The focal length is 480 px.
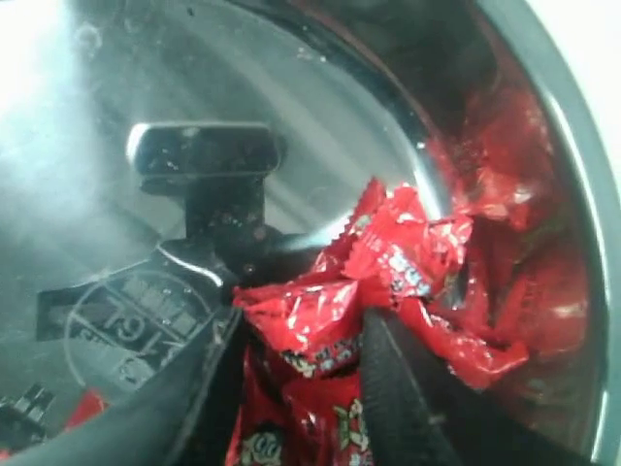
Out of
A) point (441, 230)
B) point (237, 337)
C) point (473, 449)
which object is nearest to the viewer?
point (473, 449)

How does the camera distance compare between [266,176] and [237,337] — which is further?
[266,176]

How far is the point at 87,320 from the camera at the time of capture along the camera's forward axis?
122 millimetres

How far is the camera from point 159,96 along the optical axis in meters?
0.119

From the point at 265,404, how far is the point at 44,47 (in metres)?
0.100

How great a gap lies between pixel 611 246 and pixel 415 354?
5.2 centimetres

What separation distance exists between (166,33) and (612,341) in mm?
126

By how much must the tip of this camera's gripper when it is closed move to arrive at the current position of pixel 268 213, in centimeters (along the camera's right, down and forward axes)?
(-1.0, -3.2, 0.7)

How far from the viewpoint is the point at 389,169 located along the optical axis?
132 millimetres

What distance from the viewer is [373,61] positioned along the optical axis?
123mm

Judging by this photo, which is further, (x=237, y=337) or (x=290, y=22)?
(x=290, y=22)

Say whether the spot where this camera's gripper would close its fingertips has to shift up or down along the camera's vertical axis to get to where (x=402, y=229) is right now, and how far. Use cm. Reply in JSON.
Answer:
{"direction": "up", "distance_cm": 2.7}

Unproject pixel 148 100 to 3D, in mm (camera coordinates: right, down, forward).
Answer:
(-40, -28, 119)

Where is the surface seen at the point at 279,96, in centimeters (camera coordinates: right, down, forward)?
(-0.8, -3.0, 12.4)

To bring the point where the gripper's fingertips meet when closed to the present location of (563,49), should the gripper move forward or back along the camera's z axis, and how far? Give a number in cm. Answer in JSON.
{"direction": "forward", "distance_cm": 2.1}

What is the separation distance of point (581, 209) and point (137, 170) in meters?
0.104

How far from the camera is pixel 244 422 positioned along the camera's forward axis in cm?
11.4

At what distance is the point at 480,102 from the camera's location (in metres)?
0.111

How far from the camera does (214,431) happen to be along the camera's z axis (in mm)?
83

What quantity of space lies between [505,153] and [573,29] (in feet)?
0.185

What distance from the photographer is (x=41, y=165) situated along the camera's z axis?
0.381 feet

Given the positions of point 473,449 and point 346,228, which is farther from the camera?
point 346,228

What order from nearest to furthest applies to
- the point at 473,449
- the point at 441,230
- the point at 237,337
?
the point at 473,449
the point at 237,337
the point at 441,230

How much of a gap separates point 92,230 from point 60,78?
0.122 ft

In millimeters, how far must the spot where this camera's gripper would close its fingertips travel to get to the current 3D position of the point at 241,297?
20

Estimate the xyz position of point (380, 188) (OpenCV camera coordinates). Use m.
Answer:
(0.020, -0.006, 0.131)

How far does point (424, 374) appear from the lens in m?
0.084
